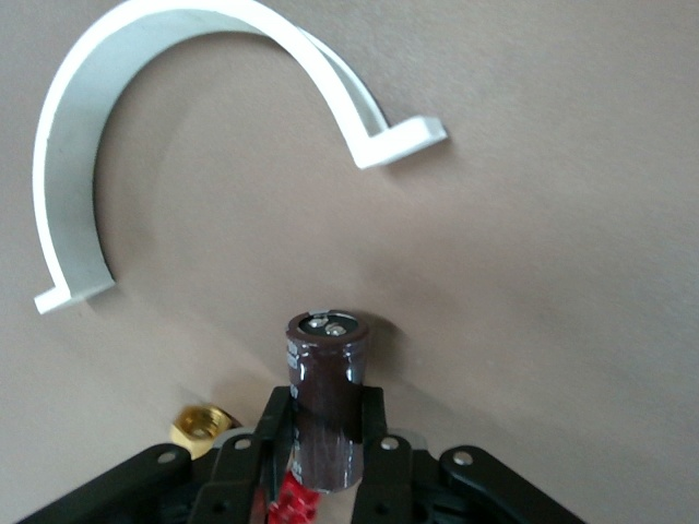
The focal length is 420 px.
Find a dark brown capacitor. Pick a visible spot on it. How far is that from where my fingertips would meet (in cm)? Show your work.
Where the fingertips would meet: at (326, 426), depth ≈ 16.4 cm
Dark brown capacitor: at (327, 350), depth ≈ 13.8 cm
Ahead = object depth - fingertip depth = 13.8 - 16.4 = -2.6 cm
Right of the fingertips ≈ 0.2 cm
Down from the fingertips ≈ -3.5 cm
Straight-line distance = sqrt(ahead^2 + right^2 + down^2) = sqrt((-2.6)^2 + 0.2^2 + (-3.5)^2) = 4.4 cm
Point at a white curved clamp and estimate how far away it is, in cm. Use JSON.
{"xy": [66, 164], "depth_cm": 18.7}
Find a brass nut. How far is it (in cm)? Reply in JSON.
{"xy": [201, 427], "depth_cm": 19.5}
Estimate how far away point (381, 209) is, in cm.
16.1
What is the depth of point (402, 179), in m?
0.16
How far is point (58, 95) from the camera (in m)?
0.17
